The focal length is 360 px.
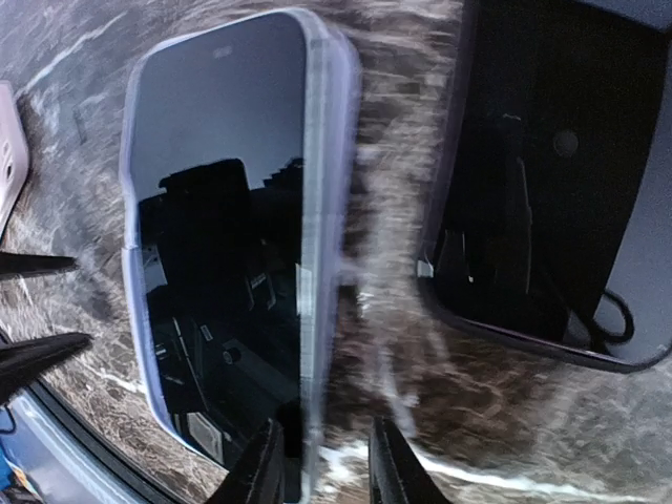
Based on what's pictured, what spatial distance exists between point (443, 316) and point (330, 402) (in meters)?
0.051

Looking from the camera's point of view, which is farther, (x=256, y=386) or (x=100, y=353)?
(x=100, y=353)

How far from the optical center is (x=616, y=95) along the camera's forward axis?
55 mm

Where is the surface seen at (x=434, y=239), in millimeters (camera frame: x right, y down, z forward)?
(25, -3, 79)

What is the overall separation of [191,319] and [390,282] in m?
0.064

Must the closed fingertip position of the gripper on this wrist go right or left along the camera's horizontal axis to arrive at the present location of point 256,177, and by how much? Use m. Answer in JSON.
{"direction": "left", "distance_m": 0.018}

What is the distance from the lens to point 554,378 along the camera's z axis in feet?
0.267

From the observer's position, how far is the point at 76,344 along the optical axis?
0.412ft

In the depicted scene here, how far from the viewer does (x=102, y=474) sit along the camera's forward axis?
20.6 cm

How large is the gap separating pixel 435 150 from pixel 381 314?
45mm

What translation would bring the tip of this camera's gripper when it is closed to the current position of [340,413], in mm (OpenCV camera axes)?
(4, 0, 15)

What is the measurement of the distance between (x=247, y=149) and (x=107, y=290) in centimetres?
10.5

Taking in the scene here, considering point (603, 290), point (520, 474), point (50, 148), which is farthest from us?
point (50, 148)

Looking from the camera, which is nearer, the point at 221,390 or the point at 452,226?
the point at 452,226

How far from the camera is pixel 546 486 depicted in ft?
0.285

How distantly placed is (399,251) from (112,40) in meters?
0.141

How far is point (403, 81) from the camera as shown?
8.1cm

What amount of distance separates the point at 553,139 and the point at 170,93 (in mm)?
102

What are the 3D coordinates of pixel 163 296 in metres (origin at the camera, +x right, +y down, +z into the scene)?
(-0.055, 0.015, 0.113)

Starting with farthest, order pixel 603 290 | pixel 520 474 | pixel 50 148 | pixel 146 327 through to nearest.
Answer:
pixel 50 148 → pixel 146 327 → pixel 520 474 → pixel 603 290

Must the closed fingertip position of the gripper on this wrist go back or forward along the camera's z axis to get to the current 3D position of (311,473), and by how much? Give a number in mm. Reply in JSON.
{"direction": "forward", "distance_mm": 27}

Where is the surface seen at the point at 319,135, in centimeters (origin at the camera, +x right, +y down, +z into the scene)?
(-0.2, -2.7, 8.2)

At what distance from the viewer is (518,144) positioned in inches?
2.63

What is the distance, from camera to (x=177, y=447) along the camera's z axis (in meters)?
0.151

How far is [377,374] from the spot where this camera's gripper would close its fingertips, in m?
0.023

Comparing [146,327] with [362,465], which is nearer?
[362,465]

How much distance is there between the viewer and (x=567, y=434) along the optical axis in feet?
0.269
